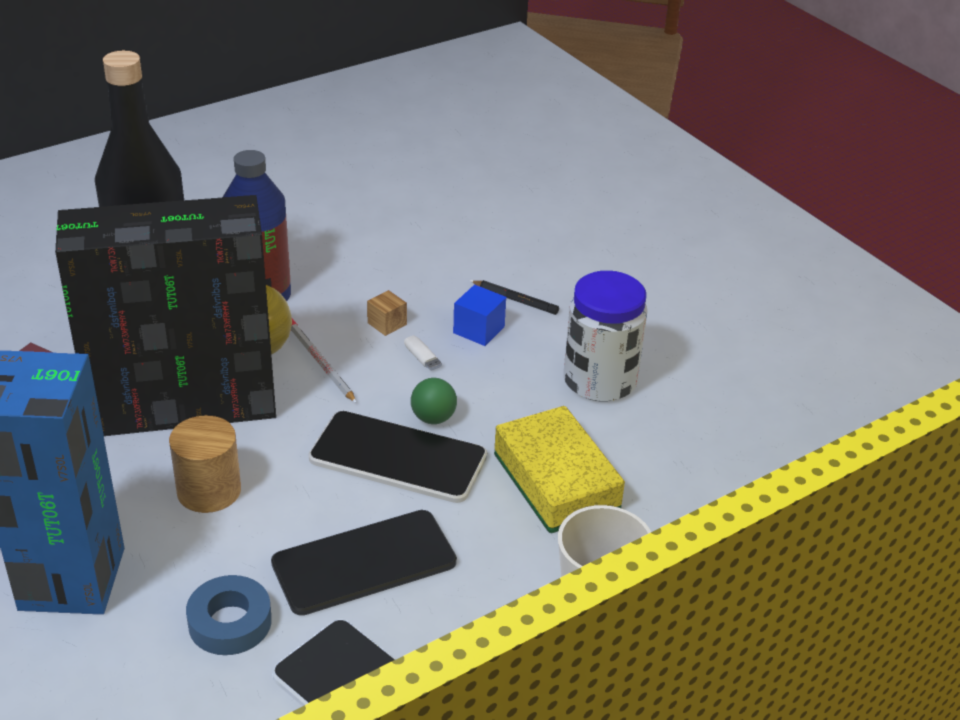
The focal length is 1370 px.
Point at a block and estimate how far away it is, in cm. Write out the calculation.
Location: (479, 315)
Edges: (469, 339), (489, 290)
Span in the image = sqrt((489 - 469)^2 + (339 - 290)^2) = 53 px
Actual span: about 5.1 cm
Distance from the camera = focal length * actual span / span in the image = 1370 * 5.1 / 53 = 131.8 cm
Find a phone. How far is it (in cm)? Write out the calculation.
Location: (362, 562)
Edges: (281, 586), (444, 535)
Span in the image = sqrt((444 - 281)^2 + (586 - 535)^2) = 171 px
Actual span: about 14.1 cm
Distance from the camera = focal length * actual span / span in the image = 1370 * 14.1 / 171 = 113.0 cm
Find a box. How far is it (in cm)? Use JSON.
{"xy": [55, 486], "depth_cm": 98.2}
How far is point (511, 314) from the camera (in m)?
1.39
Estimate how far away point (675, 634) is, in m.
0.62
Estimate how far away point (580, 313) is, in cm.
124.3
